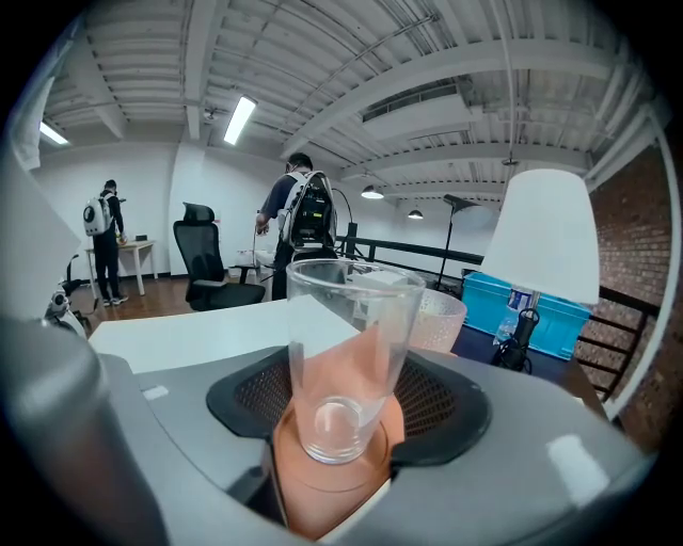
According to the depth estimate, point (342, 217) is 4.29 meters from the camera.
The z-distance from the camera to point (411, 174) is 3.86 meters.
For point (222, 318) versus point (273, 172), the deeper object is point (273, 172).
